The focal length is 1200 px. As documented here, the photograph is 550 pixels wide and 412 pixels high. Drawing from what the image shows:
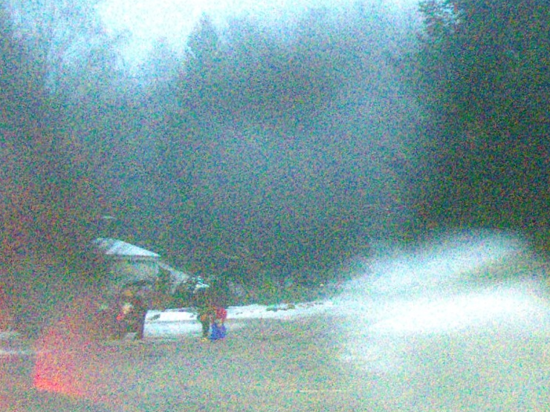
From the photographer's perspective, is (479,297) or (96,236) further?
(96,236)

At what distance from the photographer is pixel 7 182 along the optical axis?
4721cm

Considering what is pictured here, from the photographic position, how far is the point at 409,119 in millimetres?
43706

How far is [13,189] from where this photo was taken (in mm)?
46750

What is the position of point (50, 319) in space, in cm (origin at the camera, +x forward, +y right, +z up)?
(4021, -744, -361)

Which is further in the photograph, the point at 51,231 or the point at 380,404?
the point at 51,231

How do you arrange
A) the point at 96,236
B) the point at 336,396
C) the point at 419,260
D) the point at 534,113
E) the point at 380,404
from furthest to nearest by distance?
the point at 96,236, the point at 419,260, the point at 534,113, the point at 336,396, the point at 380,404

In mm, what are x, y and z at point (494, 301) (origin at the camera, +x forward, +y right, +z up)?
(40170, 7438, -3051)

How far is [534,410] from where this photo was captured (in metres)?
15.4

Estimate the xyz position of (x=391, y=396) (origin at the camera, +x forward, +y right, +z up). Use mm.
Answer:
(17430, 1702, -2673)

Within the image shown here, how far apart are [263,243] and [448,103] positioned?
32436mm

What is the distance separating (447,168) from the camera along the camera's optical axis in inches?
1777

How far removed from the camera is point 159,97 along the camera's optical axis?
4604cm

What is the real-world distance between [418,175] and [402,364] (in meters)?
15.2

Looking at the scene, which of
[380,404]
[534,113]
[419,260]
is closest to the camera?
[380,404]

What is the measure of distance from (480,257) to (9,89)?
16378mm

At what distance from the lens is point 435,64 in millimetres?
42566

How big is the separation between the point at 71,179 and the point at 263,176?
90.7 feet

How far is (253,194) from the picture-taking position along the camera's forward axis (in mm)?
72057

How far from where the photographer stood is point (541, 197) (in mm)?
40250

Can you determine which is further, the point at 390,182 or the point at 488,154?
the point at 390,182

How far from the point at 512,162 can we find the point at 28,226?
18618 millimetres

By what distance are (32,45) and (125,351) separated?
1229cm
